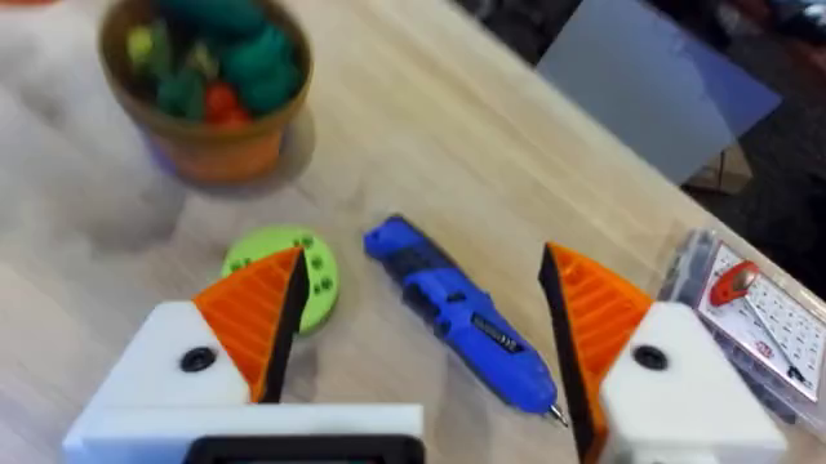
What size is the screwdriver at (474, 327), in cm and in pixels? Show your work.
Real size ≈ 22.2 cm
Endpoints: (375, 228), (559, 412)
Size in the image = sqrt((559 - 375)^2 + (412 - 228)^2) = 260 px
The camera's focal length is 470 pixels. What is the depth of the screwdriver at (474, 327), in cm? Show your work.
Distance = focal length * real size / size in the image = 470 * 22.2 / 260 = 40.1 cm
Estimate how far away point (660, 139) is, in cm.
147.0
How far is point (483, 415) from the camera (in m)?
0.396
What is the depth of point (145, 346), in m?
0.119
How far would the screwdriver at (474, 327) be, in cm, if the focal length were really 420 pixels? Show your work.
Distance = focal length * real size / size in the image = 420 * 22.2 / 260 = 35.9 cm
